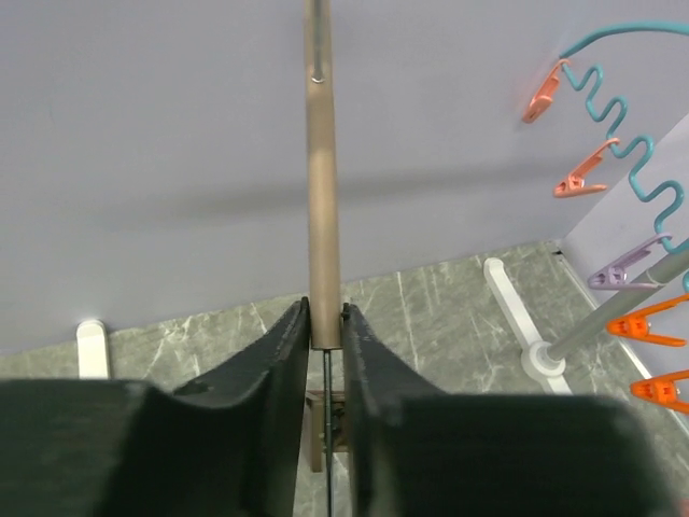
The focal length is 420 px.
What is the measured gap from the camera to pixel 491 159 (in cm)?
54.4

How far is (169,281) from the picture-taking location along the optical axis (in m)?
0.51

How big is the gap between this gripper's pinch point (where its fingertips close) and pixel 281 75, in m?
0.27

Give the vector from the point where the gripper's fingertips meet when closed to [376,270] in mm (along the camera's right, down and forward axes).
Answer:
(58, -2, 520)

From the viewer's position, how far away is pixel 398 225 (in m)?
0.59

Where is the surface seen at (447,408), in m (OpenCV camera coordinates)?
(0.008, 0.012, 0.033)

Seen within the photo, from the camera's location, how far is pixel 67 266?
0.43 metres

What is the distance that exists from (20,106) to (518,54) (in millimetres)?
431

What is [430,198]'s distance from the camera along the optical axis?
56.7cm

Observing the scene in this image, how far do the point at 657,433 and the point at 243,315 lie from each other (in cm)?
63.6

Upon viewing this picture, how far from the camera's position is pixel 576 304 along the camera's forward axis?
29.12 inches

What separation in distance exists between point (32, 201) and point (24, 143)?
6.2 centimetres

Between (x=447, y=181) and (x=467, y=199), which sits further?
(x=467, y=199)

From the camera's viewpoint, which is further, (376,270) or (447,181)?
(376,270)

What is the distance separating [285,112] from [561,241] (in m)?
0.69

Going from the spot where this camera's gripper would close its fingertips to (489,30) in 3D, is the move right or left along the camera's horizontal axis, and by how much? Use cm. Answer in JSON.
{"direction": "right", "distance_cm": 13.9}

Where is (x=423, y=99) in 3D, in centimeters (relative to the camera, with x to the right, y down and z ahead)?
(8.1, -16.2, 42.2)

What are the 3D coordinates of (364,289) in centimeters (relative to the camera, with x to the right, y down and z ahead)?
(3.3, 4.4, 66.1)

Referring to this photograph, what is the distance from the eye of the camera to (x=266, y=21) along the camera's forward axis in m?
0.31

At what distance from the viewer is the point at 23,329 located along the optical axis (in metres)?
0.48

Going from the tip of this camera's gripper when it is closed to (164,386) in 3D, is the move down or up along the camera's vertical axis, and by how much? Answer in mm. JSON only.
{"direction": "down", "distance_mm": 136}

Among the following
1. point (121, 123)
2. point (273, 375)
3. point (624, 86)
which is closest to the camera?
point (273, 375)

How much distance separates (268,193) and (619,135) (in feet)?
1.69

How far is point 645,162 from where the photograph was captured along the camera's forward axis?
326mm

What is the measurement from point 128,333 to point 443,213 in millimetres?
457

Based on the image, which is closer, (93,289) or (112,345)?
(93,289)

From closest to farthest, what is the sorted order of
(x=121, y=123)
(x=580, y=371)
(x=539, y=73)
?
(x=121, y=123)
(x=539, y=73)
(x=580, y=371)
